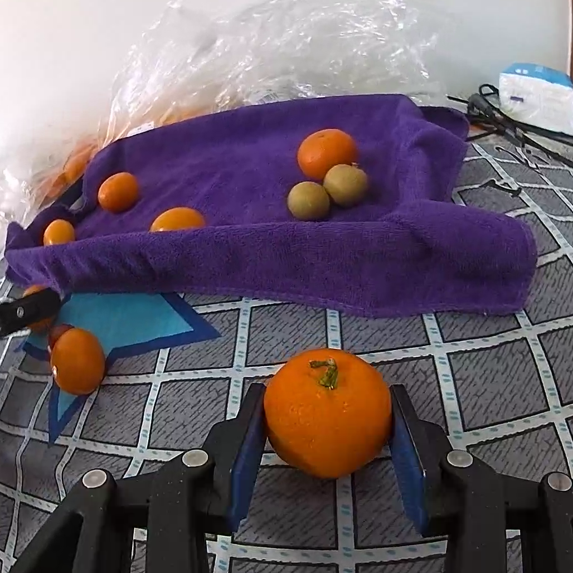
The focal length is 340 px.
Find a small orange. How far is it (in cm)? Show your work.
Position in the image: (328, 403)
Opposite edges: (266, 421), (390, 404)
Size in the image = √((390 - 266)² + (421 - 404)²) = 125 px
Physical size ≈ 3.8 cm
Depth = focal length × physical size / size in the image = 340 × 3.8 / 125 = 10.3 cm
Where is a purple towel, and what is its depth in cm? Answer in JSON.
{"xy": [405, 252], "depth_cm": 13.5}
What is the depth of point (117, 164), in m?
0.308
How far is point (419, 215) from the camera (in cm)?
13.3
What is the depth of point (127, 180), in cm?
24.7
